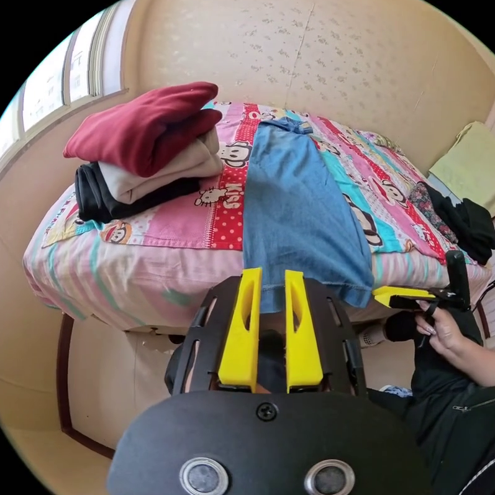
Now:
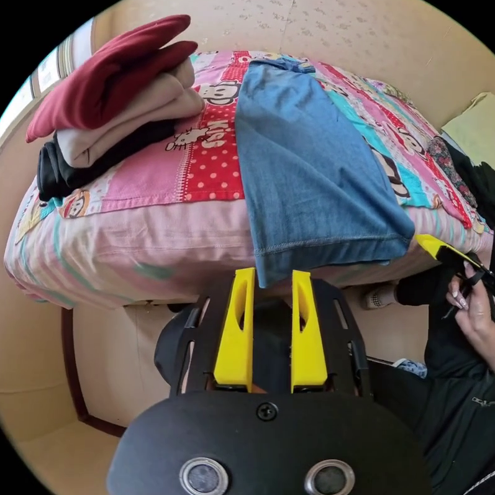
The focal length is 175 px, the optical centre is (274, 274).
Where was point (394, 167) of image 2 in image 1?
[371, 220]
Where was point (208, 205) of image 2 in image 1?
[228, 252]
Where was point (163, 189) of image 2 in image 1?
[195, 237]
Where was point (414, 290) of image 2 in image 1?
[400, 326]
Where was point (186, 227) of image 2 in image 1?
[211, 267]
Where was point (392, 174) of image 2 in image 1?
[368, 227]
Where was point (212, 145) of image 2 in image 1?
[230, 206]
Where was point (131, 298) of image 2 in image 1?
[143, 321]
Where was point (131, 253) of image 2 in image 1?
[164, 280]
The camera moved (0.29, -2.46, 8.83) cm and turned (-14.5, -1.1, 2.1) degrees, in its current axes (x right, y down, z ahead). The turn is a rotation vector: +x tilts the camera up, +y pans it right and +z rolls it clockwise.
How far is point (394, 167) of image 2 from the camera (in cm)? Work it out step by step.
Match in image 1: (371, 220)
Lens distortion: too large to triangulate
Estimated depth ≈ 30.5 cm
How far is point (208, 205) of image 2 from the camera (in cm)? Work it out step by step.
Match in image 1: (228, 252)
Lens distortion: too large to triangulate
Estimated depth ≈ 20.6 cm
